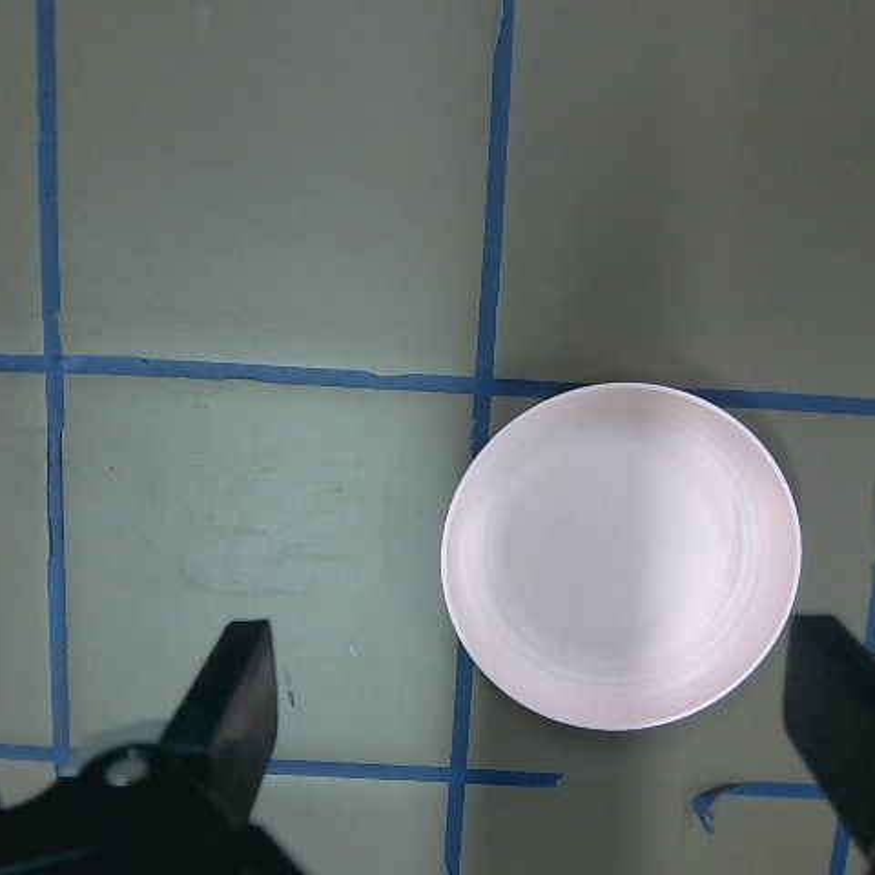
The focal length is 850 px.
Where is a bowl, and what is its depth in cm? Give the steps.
Pixel: (620, 553)
Endpoints: (494, 684), (747, 431)
Span in pixels = sqrt((747 - 494)^2 + (684 - 431)^2) = 358 px
Real span ≈ 19.9 cm
Depth = focal length * real span / span in pixels = 850 * 19.9 / 358 = 47.2 cm
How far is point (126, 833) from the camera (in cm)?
8.9
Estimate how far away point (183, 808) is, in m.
0.093
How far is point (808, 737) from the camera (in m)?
0.136
